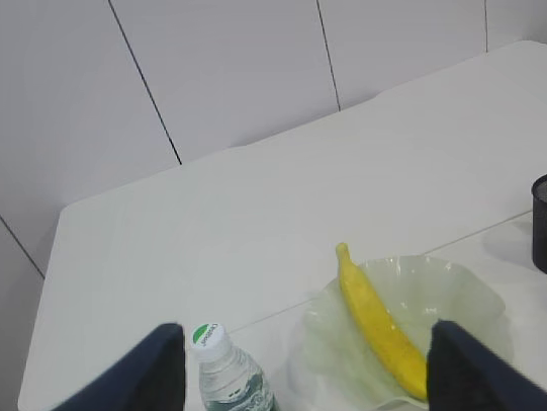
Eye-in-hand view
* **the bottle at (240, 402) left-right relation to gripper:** Left
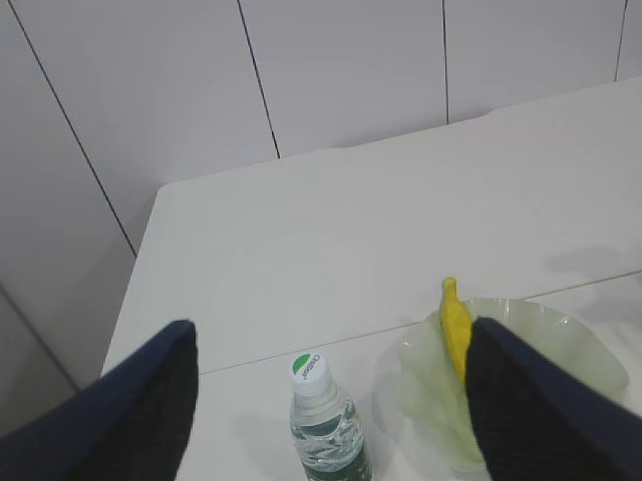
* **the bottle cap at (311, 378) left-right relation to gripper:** Left
